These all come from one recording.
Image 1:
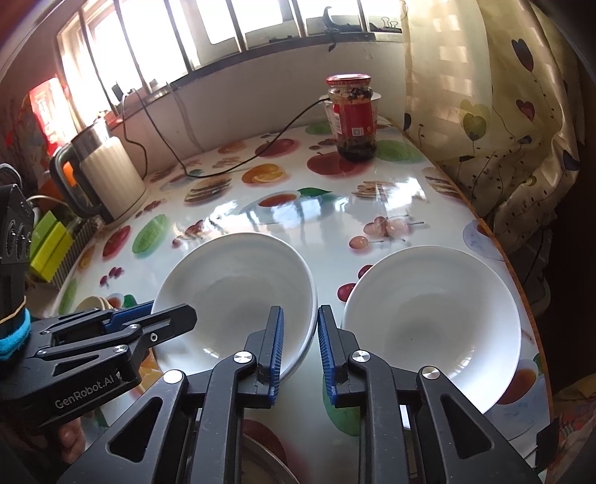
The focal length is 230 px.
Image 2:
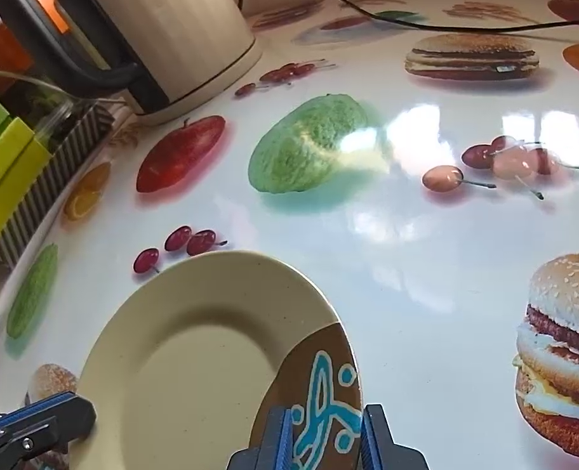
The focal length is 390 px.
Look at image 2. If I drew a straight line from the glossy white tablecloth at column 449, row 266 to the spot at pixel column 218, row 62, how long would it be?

approximately 28 centimeters

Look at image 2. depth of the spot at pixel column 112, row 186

approximately 32 centimeters

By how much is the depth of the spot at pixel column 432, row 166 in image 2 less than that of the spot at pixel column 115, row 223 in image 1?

21 centimeters

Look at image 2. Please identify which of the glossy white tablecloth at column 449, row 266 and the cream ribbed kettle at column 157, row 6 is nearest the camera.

the glossy white tablecloth

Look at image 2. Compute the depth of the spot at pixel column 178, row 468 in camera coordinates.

approximately 14 centimeters

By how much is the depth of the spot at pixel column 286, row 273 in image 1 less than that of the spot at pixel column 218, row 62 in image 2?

18 centimeters

